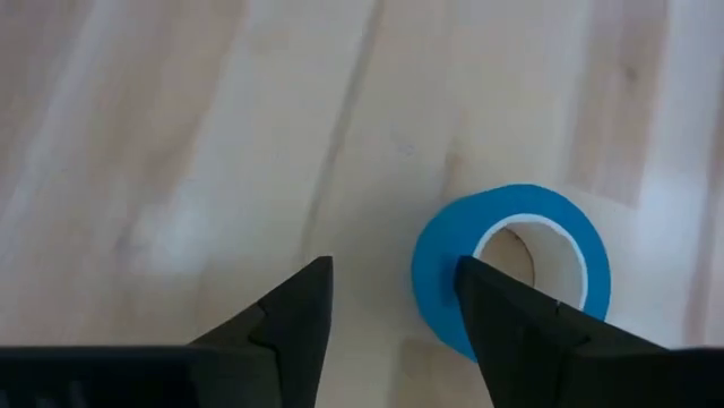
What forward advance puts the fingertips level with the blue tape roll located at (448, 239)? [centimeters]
0.8 cm forward.
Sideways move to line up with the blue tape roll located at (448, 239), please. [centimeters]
Maybe 1.6 cm to the right.
